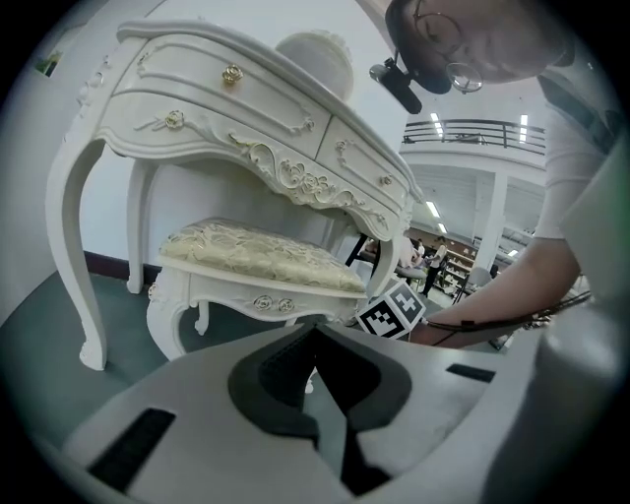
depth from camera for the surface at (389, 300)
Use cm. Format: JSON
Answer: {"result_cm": 19.6}
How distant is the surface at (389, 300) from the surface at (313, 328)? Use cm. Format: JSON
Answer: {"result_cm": 14.9}
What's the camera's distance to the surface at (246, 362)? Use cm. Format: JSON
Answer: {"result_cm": 5.5}
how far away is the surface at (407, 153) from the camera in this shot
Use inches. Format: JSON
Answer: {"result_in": 105.0}
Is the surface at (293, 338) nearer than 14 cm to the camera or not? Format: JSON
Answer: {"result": true}
